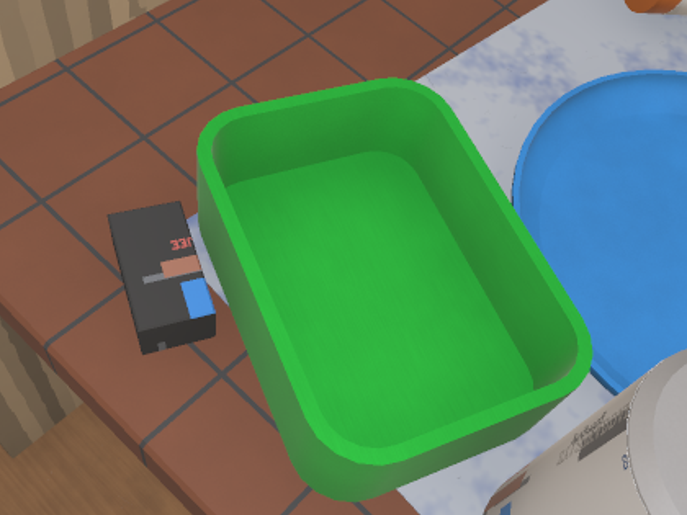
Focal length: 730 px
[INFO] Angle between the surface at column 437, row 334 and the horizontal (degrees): 0°
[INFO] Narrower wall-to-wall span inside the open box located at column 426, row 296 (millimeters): 102 millimeters
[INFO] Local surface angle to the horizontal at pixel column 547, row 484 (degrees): 90°
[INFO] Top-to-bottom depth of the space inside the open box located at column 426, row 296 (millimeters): 43 millimeters
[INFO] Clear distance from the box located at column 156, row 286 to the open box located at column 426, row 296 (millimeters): 7 millimeters
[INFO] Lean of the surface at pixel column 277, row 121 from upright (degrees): 0°
